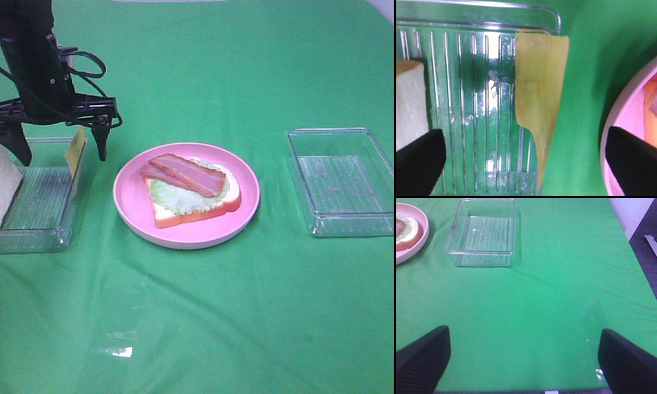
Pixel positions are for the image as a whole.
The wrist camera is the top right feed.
How far from the tips of my gripper is the green cloth at (583, 81)? No need to be exact. About 87 mm.
What planar nudge makes the fingers point straight at the bread slice at (410, 102)? No need to be exact. Just 87 mm left and 8 mm up.
